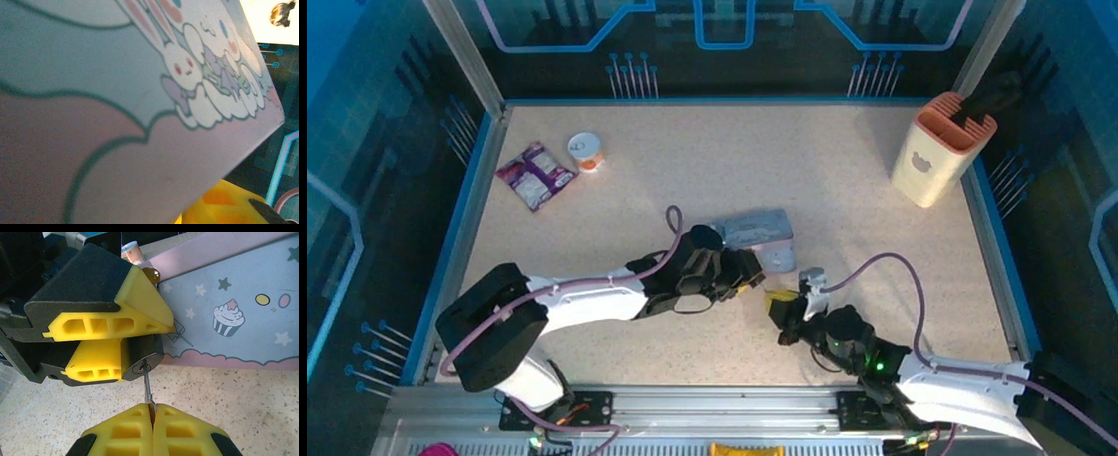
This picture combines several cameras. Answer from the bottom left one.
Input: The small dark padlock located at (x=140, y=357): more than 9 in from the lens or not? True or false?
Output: False
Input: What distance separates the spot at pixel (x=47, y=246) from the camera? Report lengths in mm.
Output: The depth is 100 mm.
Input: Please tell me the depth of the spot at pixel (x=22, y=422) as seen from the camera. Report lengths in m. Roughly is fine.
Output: Around 0.30 m.
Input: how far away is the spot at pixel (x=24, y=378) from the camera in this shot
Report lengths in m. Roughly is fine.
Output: Roughly 0.40 m from the viewpoint.
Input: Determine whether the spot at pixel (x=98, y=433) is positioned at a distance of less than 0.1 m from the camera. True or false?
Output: True
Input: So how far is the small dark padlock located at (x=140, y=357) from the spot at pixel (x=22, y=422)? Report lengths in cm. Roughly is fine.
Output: Around 31 cm, point to point.
